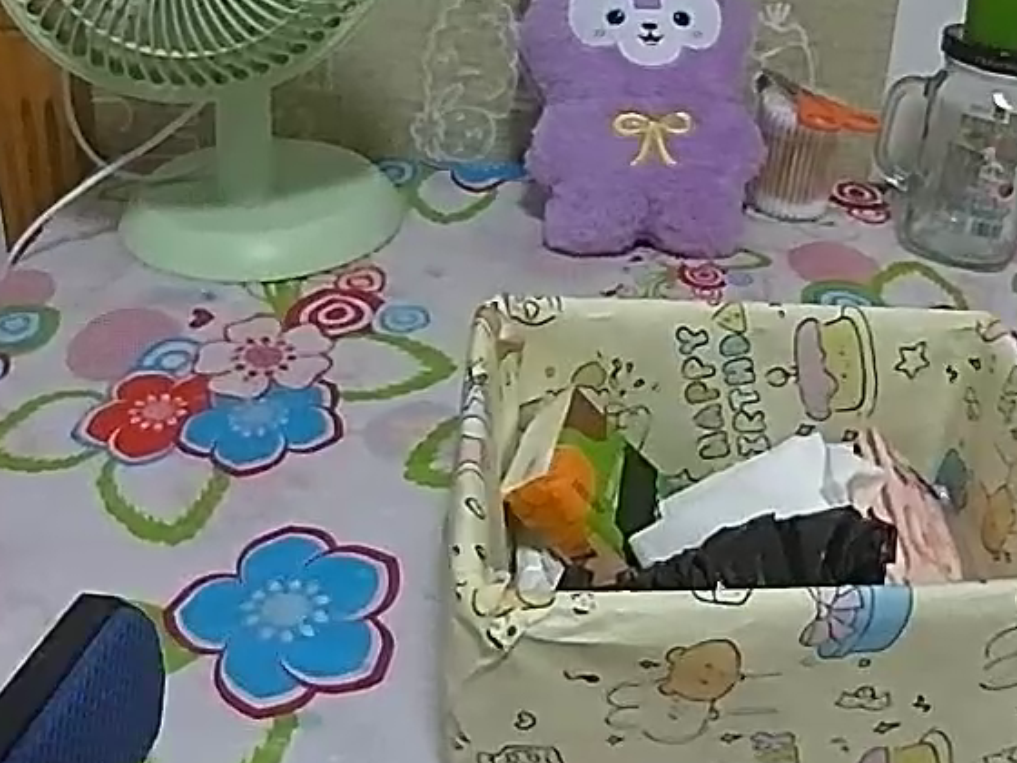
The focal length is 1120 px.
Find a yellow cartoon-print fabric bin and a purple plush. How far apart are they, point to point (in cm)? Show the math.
Yellow cartoon-print fabric bin: pixel (865, 694), depth ≈ 28.4 cm
Purple plush: pixel (632, 37), depth ≈ 64.0 cm
Gap across the image ≈ 26.2 cm
Depth gap = 64.0 − 28.4 = 35.6 cm
Total distance = √(gap across the image² + depth gap²) = √(26.2² + 35.6²) = 44.2 cm
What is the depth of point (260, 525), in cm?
42.0
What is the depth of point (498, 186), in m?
0.732
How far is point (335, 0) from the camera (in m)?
0.520
